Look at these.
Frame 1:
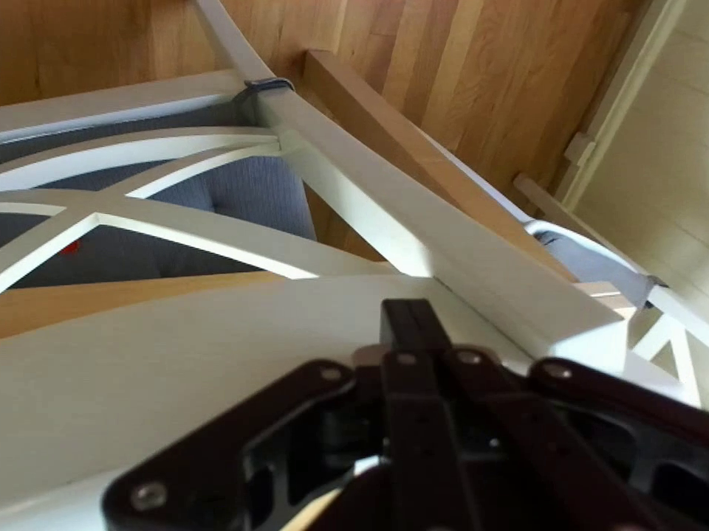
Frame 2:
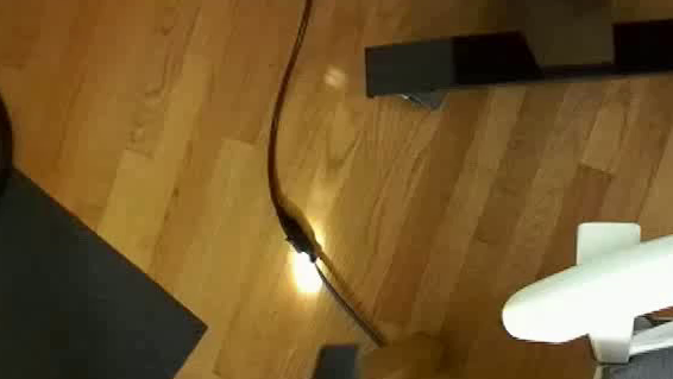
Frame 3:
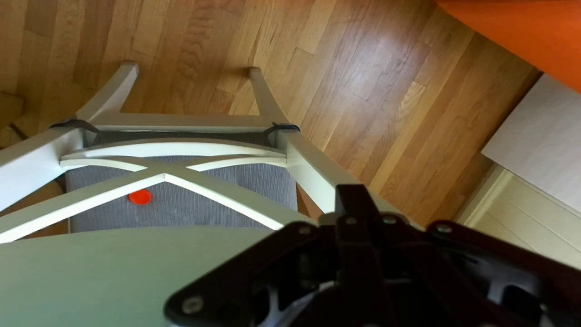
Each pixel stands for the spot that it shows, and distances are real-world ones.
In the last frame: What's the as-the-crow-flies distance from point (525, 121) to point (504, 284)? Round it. 4 ft or so.
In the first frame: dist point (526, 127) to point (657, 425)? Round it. About 4 ft apart.
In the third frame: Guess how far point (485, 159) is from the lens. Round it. The camera is 4 ft from point (485, 159).
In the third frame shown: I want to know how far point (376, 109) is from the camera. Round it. Roughly 4 ft from the viewpoint.
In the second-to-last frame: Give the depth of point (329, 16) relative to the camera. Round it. About 5 ft.
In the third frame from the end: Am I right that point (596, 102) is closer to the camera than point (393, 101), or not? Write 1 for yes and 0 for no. 0
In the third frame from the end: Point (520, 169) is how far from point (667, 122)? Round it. Close to 1 ft.
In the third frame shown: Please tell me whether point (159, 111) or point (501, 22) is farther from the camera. Point (159, 111) sits farther back.
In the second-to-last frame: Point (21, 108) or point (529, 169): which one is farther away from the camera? It would be point (21, 108).
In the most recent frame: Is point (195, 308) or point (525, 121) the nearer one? Going with point (195, 308).
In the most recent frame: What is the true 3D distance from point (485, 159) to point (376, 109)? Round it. 2 ft
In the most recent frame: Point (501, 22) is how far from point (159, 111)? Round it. About 3 ft.
